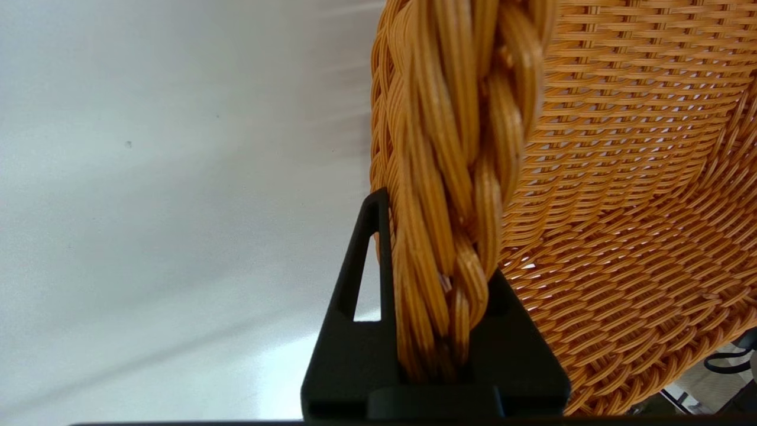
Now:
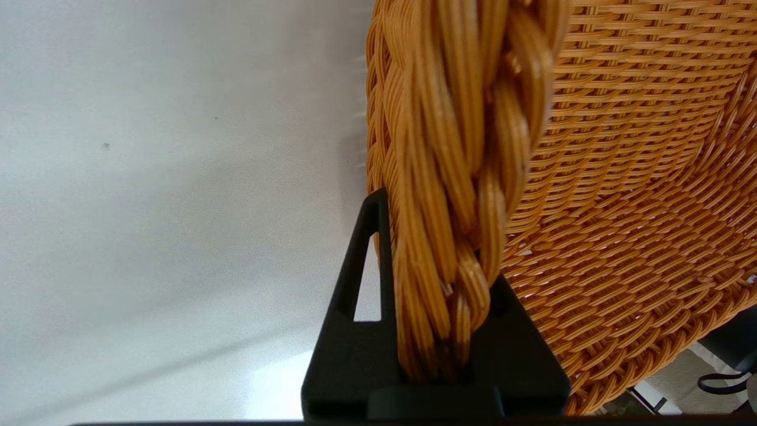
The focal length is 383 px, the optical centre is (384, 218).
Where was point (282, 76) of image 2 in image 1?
[273, 76]
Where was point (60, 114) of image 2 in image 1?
[75, 115]
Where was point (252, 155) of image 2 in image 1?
[248, 150]
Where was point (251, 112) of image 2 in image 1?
[245, 109]
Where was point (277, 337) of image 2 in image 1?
[279, 322]
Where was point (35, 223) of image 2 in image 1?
[56, 214]
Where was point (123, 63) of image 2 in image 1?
[129, 68]
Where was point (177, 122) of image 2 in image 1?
[179, 121]
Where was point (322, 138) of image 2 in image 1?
[312, 132]
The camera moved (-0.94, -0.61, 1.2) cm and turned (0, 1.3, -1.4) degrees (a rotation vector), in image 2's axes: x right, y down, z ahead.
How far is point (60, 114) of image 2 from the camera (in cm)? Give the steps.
Match in image 1: (75, 115)
Lens distortion: small
Without the rotation = (75, 115) rotated by (0, -1.3, 1.4) degrees = (63, 105)
Parallax in y = 105 - 114 = -9 px, too small to triangulate
Depth ≈ 11.4 cm
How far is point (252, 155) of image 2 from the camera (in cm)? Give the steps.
Match in image 1: (248, 150)
Lens distortion: small
Without the rotation = (248, 150) rotated by (0, -1.3, 1.4) degrees = (240, 146)
Parallax in x = 240 - 252 = -12 px
Pixels from centre = 240 - 384 = -144 px
Depth = (focal length × move right - pixels from centre × move ahead) / parallax = (383 × (-0.94) - (-144) × 1.2) / (-12) = (-360.02 - (-172.8)) / (-12) = -187.22 / (-12) = 15.6 cm
